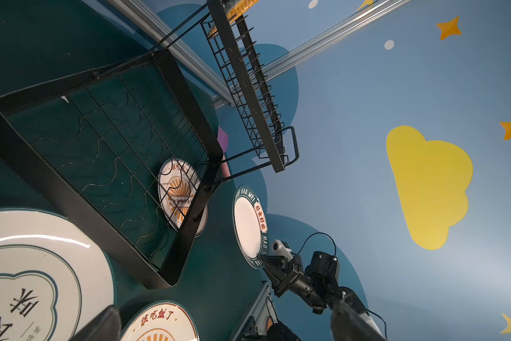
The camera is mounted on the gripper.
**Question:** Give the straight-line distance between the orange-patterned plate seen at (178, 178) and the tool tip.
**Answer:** 418 mm

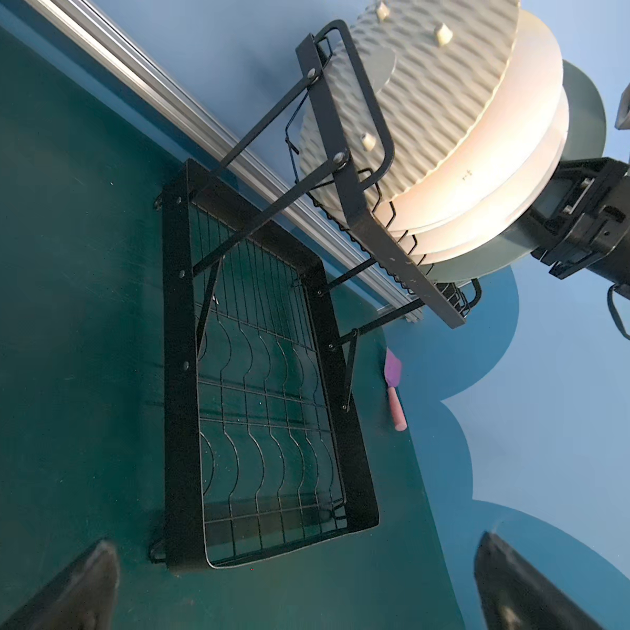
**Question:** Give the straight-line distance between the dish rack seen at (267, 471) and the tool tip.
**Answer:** 341 mm

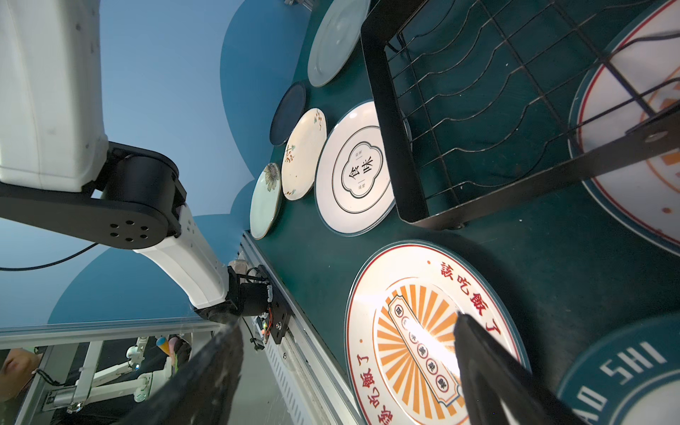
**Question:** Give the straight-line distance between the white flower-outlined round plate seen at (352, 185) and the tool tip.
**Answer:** 299 mm

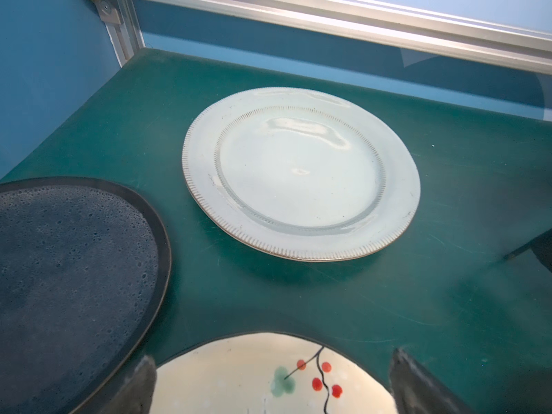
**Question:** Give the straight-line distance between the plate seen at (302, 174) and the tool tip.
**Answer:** 170 mm

